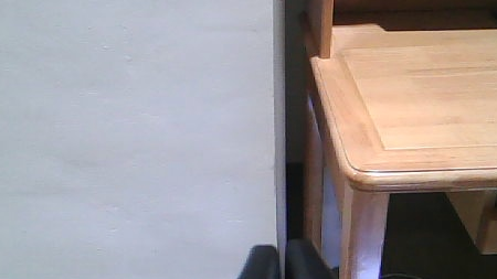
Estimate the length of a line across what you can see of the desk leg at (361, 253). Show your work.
Actual size ≈ 4.2 cm
Endpoints: (342, 252), (381, 256)
Size in the image = √((381 − 342)² + (256 − 252)²) = 39 px
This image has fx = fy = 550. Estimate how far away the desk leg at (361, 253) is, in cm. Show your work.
Depth = focal length × actual size ÷ size in the image = 550 × 4.2 ÷ 39 = 59.2 cm
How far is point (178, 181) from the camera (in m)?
0.846
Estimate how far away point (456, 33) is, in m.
0.847
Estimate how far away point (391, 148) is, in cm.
55.3
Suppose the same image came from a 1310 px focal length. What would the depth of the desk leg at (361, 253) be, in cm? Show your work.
Depth = focal length × actual size ÷ size in the image = 1310 × 4.2 ÷ 39 = 141.1 cm
